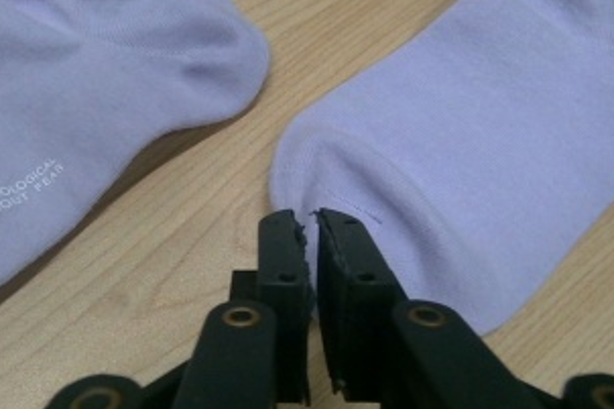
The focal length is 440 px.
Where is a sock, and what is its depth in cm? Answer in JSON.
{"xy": [476, 145], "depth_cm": 13.1}
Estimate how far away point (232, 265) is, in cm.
12.3
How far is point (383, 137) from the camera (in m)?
0.126
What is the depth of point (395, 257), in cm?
11.3
